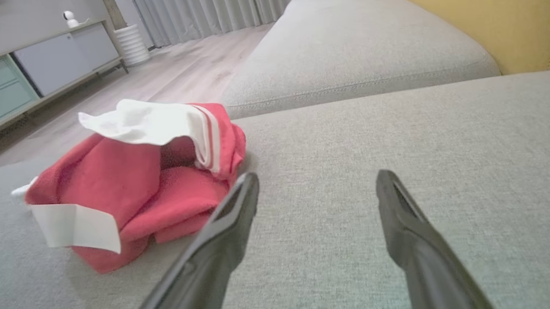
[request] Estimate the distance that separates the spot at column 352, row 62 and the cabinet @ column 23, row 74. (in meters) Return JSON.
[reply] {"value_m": 2.33}
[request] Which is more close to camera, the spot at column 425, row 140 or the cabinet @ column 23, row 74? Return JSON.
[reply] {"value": "spot at column 425, row 140"}
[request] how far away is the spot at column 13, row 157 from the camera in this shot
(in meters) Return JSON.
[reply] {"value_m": 1.75}
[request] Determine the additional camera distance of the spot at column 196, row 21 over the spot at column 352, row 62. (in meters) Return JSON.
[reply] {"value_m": 3.12}
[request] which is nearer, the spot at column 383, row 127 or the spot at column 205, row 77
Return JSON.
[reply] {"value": "spot at column 383, row 127"}
